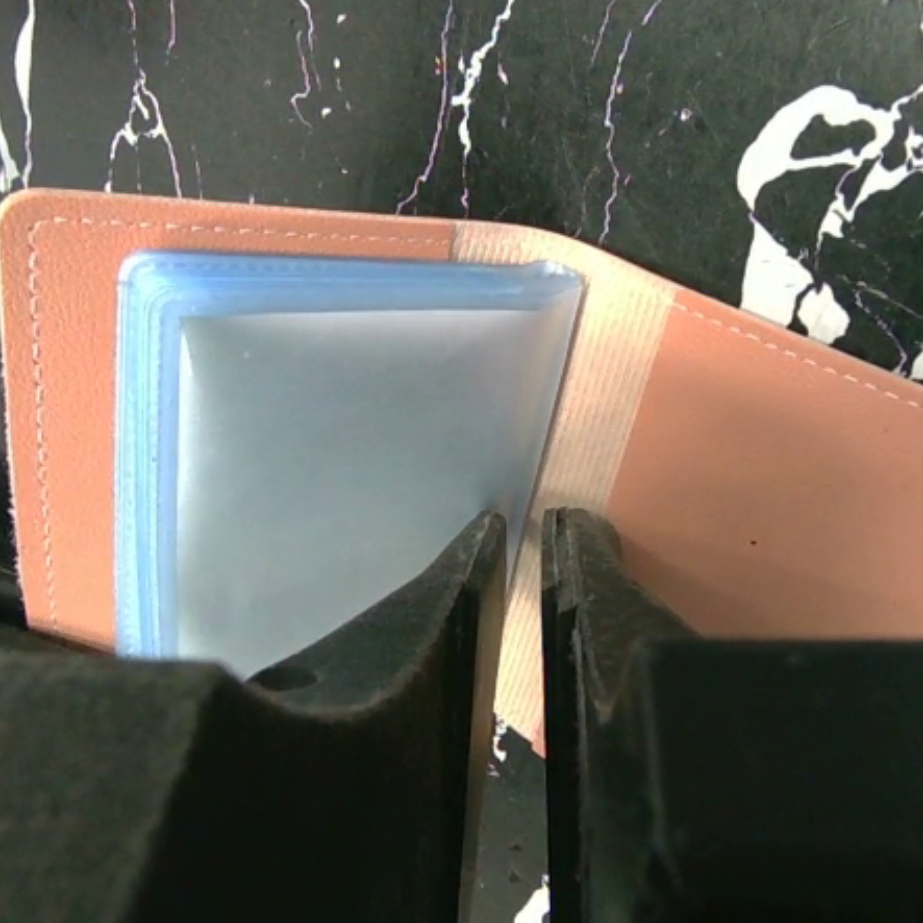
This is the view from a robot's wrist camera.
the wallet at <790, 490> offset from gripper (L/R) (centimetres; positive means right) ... 4
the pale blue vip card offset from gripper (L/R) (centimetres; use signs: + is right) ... -3
